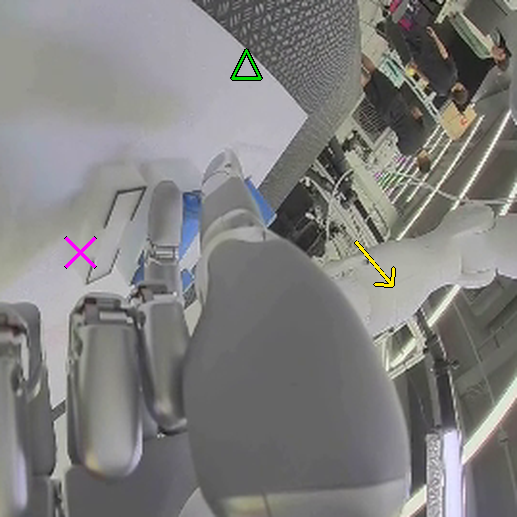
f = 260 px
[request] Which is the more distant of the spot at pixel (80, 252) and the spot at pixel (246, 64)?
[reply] spot at pixel (246, 64)
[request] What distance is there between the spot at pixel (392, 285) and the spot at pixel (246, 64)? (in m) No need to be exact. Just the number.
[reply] 0.37
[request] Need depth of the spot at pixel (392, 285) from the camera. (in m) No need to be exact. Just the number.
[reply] 0.40
